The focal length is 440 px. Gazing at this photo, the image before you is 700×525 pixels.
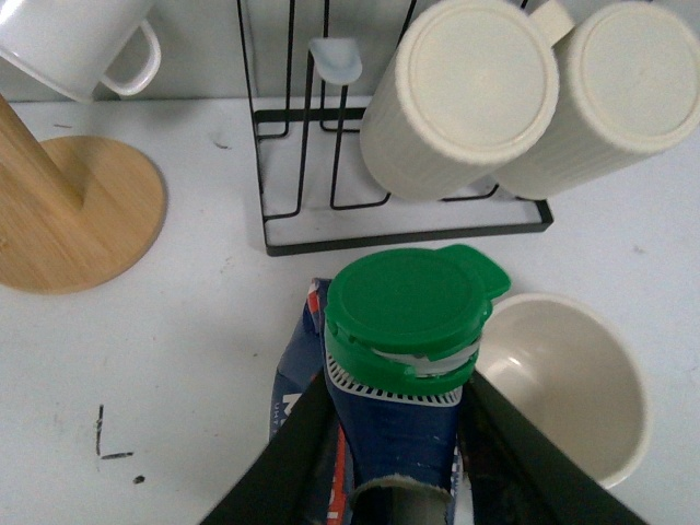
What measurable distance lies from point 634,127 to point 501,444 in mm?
191

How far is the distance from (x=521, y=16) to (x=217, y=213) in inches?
8.89

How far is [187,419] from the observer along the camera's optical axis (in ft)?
0.84

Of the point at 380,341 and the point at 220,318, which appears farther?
the point at 220,318

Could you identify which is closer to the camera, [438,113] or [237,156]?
[438,113]

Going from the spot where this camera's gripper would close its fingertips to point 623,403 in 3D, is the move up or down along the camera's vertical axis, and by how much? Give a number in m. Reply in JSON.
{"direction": "down", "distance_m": 0.046}

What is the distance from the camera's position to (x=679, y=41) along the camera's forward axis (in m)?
0.20

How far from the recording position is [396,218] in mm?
332

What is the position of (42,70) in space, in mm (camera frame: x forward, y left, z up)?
(194, 138, 89)

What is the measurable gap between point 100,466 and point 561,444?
0.26m

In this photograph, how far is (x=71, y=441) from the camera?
0.801ft

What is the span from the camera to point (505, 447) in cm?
7.0

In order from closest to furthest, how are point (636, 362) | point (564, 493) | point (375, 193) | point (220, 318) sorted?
1. point (564, 493)
2. point (636, 362)
3. point (220, 318)
4. point (375, 193)

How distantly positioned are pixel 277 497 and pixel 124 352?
24.5cm

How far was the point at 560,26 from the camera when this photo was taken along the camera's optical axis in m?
0.20

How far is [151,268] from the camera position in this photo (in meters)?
0.29

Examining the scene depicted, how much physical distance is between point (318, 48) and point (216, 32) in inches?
5.87

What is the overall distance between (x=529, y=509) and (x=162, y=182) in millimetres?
318

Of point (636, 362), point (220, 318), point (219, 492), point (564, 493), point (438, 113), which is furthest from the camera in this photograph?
point (220, 318)

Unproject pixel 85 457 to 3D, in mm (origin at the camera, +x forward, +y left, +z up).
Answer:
(241, 148, -105)

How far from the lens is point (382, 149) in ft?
0.76

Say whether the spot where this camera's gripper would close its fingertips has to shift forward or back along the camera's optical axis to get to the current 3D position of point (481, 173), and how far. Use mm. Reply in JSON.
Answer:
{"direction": "forward", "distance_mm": 101}

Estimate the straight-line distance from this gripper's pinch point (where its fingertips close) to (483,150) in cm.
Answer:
12.1

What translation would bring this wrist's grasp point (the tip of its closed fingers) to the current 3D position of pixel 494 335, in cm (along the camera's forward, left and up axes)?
(16.0, -7.8, -1.8)

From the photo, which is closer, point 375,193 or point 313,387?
point 313,387

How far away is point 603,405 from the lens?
0.755ft

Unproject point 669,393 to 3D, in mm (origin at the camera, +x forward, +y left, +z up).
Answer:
(301, -222, -86)
